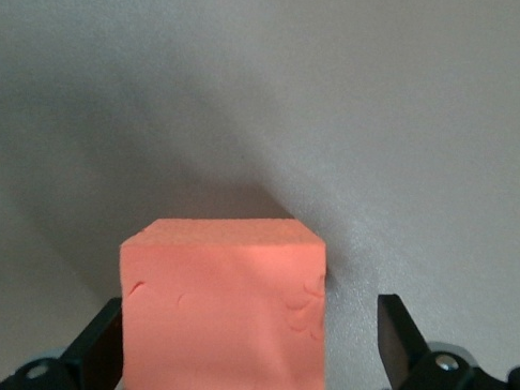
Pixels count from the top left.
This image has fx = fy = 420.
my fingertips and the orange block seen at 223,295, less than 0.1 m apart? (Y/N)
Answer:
Y
